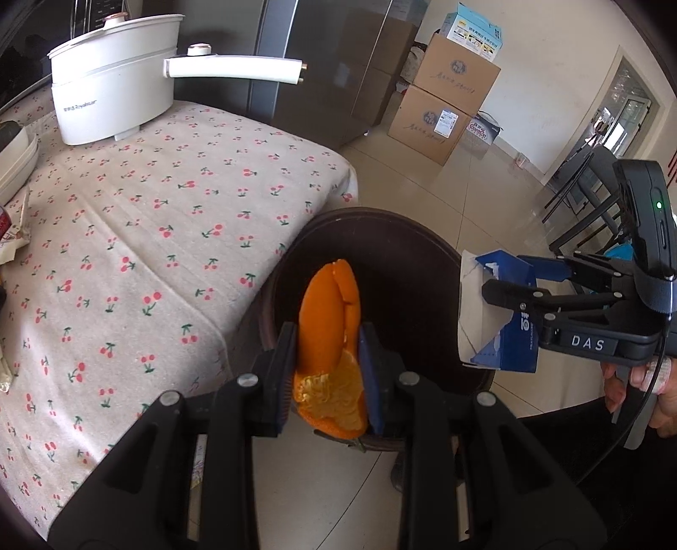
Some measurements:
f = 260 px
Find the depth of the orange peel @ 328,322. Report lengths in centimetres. Roughly 11.0 centimetres.
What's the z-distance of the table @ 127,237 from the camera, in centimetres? Depth: 16.9 centimetres.
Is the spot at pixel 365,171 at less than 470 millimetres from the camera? No
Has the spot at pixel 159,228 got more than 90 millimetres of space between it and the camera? Yes
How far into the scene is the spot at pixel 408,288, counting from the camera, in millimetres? Looks like 368 millimetres.
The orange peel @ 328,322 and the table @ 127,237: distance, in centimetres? Best guess: 18.3 centimetres.
